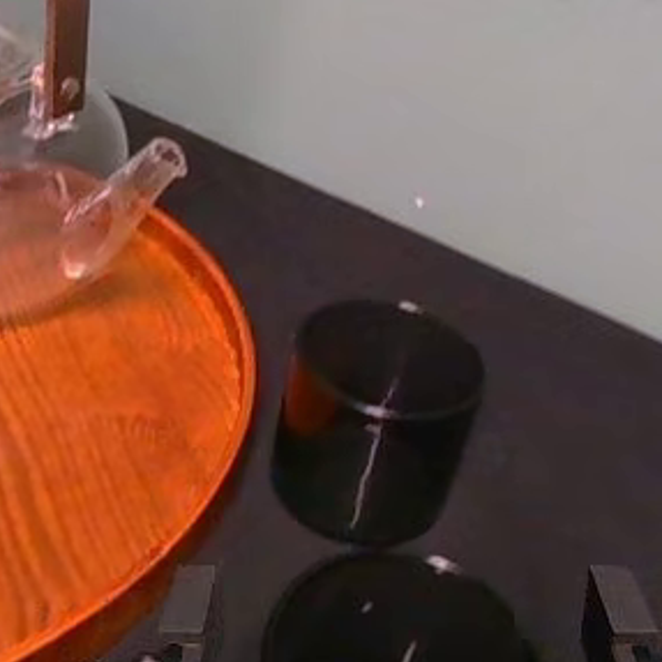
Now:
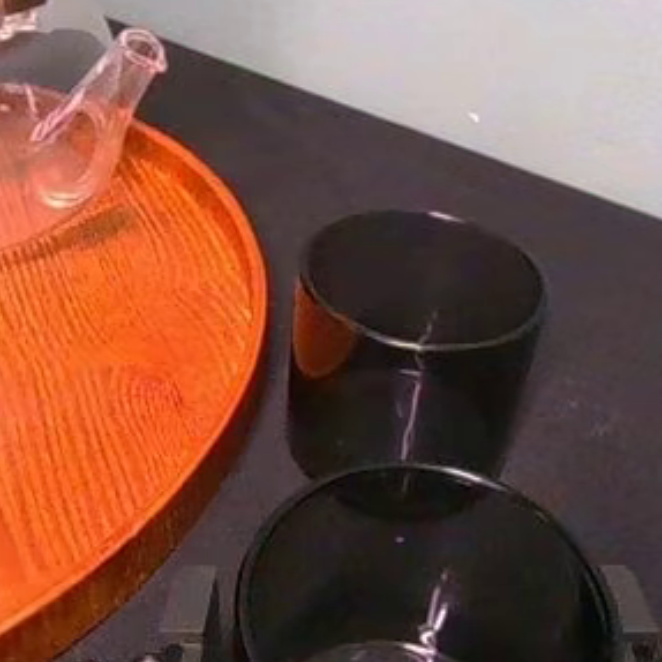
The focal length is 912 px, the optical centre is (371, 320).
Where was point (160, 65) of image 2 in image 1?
[180, 170]
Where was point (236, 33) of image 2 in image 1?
[210, 111]
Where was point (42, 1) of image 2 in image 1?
[80, 106]
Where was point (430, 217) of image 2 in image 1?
[398, 309]
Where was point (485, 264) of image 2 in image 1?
[438, 346]
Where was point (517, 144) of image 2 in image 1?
[456, 228]
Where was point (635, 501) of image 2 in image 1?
[548, 539]
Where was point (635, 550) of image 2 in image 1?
[548, 577]
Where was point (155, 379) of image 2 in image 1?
[162, 427]
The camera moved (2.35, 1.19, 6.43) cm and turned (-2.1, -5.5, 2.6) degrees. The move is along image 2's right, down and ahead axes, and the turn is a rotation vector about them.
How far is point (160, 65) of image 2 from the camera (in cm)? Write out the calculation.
Same point in image 1: (180, 170)
Lens distortion: small
Corrected for the turn = (180, 170) rotated by (2.1, 5.5, -2.6) degrees = (262, 145)
Shift in x = 262 - 160 = 102 px
Pixels from centre = 262 - 371 = -109 px
Depth = (focal length × move right - pixels from centre × move ahead) / shift = (912 × 2.35 - (-109) × 6.43) / 102 = (2143.2 - (-700.87)) / 102 = 2844.07 / 102 = 27.9 cm
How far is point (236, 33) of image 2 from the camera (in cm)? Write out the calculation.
Same point in image 1: (210, 111)
Lens distortion: small
Corrected for the turn = (210, 111) rotated by (2.1, 5.5, -2.6) degrees = (288, 84)
Shift in x = 288 - 236 = 52 px
Pixels from centre = 288 - 371 = -83 px
Depth = (focal length × move right - pixels from centre × move ahead) / shift = (912 × 2.35 - (-83) × 6.43) / 52 = (2143.2 - (-533.69)) / 52 = 2676.89 / 52 = 51.5 cm
